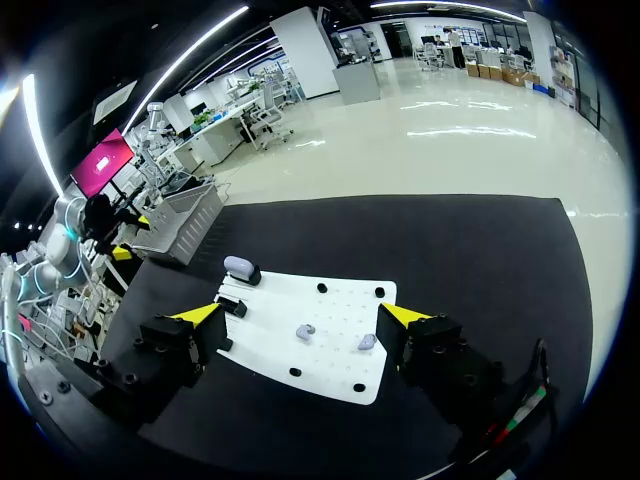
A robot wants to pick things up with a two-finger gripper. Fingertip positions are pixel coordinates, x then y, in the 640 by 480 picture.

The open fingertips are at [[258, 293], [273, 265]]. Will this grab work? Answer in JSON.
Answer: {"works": false, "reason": "misses"}

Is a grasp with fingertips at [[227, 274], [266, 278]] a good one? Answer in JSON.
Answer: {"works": true}

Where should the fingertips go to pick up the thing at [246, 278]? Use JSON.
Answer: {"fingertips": [[240, 288], [252, 260]]}

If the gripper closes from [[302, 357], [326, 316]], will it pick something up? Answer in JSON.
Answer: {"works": false, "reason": "slips"}

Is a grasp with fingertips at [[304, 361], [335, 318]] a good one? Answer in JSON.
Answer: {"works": false, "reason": "misses"}

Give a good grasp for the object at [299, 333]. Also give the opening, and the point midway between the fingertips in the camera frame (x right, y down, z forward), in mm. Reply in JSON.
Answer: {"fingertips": [[295, 325], [318, 339]], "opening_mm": 39, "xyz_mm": [-2, 127, 250]}

